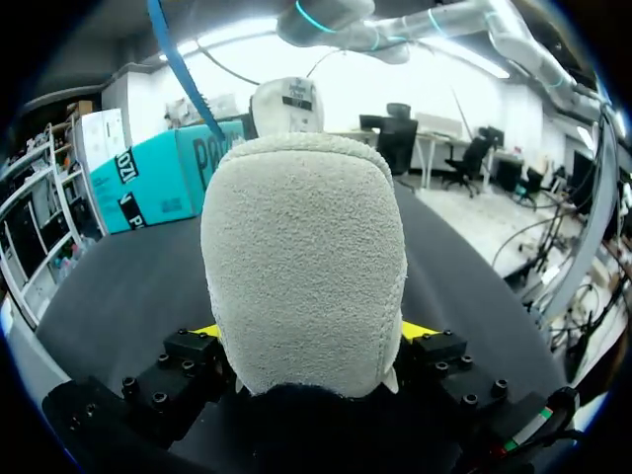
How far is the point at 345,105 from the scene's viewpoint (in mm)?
2499

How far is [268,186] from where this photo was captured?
5.6 centimetres

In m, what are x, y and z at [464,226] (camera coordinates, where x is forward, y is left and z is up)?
(1.736, -1.490, 0.167)

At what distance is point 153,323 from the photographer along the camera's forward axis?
0.133 m

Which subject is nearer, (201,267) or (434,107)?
(201,267)

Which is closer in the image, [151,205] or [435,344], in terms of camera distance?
[435,344]

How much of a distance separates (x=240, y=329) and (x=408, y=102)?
140.59 inches

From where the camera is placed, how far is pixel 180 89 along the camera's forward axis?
2.089 m

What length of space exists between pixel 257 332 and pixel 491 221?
106.73 inches

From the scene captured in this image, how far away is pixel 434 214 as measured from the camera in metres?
0.277

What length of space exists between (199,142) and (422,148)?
329.1 cm

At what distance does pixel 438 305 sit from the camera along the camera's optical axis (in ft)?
0.465

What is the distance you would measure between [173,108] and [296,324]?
3873 millimetres

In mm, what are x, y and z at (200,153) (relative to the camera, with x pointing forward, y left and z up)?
(323, 220, 169)

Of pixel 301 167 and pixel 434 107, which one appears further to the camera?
pixel 434 107

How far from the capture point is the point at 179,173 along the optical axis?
268mm

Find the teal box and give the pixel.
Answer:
(149, 182)

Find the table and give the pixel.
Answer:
[129, 286]

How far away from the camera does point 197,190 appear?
12.72 inches
